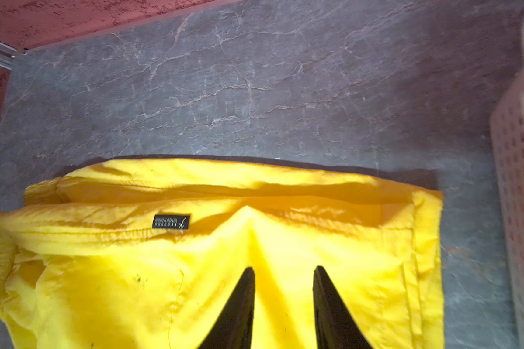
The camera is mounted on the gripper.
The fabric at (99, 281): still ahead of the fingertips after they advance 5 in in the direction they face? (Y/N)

N

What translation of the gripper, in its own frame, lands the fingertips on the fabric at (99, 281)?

Go 0.218 m left, 0.145 m down and 0.101 m forward.

